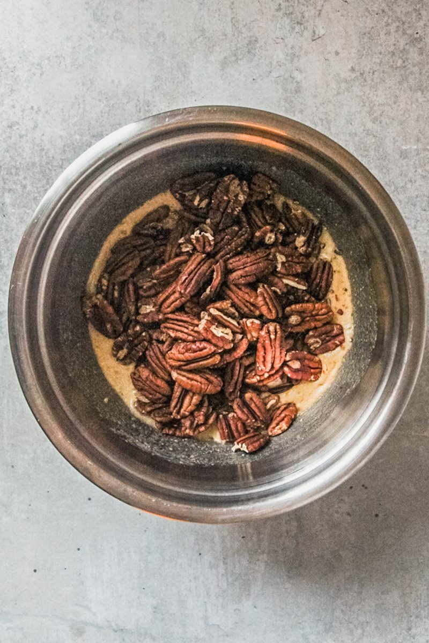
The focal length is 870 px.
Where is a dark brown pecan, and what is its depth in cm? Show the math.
Location: (227, 202)
Edges: (215, 229), (236, 177)
Apparent span = √((236 − 215)² + (229 − 177)²) = 56 px
Actual span ≈ 3.4 cm
Depth = focal length × actual span ÷ apparent span = 870 × 3.4 ÷ 56 = 52.8 cm
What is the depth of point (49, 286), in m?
0.480
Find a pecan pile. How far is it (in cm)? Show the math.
Location: (218, 309)
Edges: (222, 438), (223, 176)
Apparent span = √((223 − 222)² + (438 − 176)²) = 262 px
Actual span ≈ 16.1 cm
Depth = focal length × actual span ÷ apparent span = 870 × 16.1 ÷ 262 = 53.5 cm
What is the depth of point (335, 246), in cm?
52.8
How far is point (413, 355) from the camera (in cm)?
45.8
